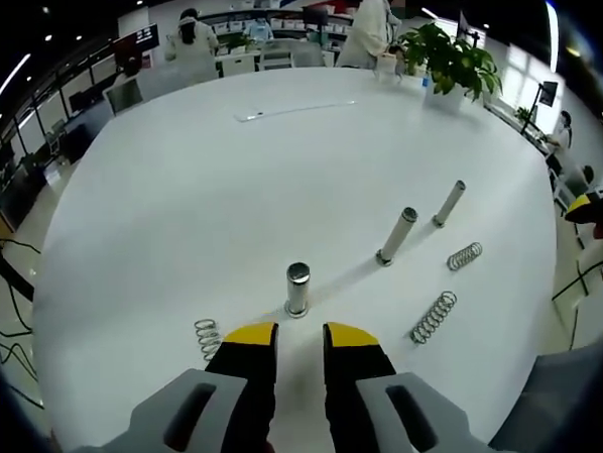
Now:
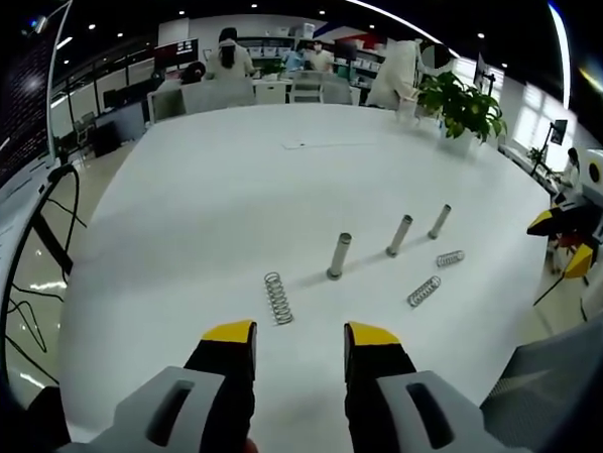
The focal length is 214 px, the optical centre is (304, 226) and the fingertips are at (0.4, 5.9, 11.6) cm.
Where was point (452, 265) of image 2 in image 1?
[467, 265]
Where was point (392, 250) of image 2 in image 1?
[386, 256]
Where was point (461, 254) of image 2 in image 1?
[477, 248]
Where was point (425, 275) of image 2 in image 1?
[434, 289]
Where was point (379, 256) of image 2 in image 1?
[369, 265]
